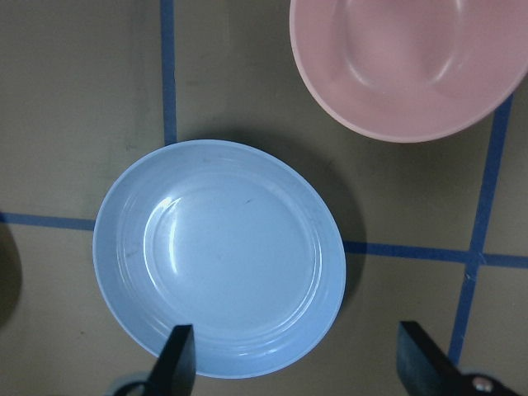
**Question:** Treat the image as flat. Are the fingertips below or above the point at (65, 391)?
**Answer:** above

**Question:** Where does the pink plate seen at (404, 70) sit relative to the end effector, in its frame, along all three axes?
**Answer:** 8.1 centimeters to the right, 13.5 centimeters up and 11.0 centimeters forward

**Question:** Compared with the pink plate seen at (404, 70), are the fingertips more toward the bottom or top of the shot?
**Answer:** bottom

